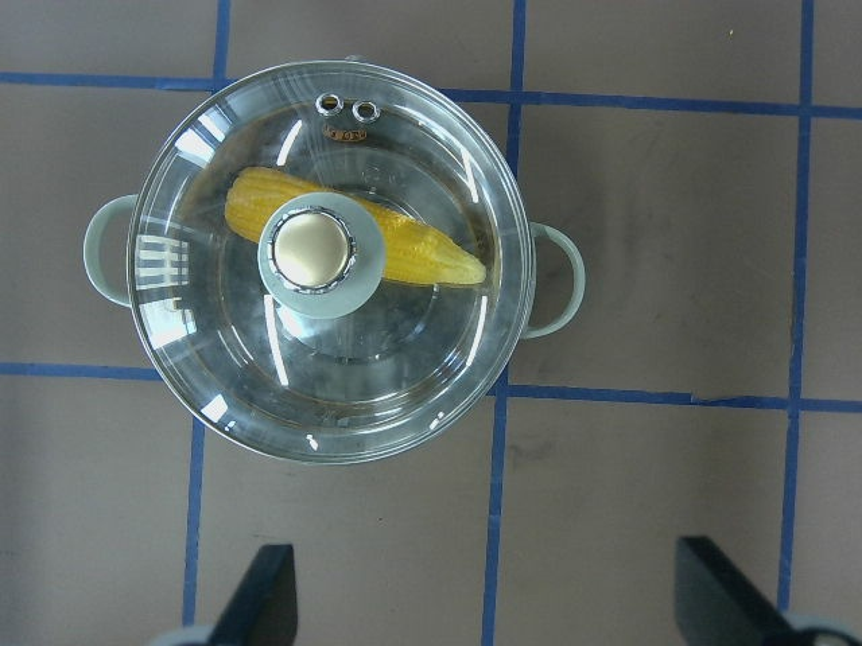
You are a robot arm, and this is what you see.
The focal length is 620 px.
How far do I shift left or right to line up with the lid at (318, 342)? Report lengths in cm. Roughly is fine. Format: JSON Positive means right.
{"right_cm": -10}
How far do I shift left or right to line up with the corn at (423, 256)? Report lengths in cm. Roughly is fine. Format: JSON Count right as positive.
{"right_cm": -2}
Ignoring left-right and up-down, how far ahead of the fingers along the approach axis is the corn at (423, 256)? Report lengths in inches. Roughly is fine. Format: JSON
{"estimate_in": 10}
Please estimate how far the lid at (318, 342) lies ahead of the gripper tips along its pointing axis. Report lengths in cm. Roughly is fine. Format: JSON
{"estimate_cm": 30}
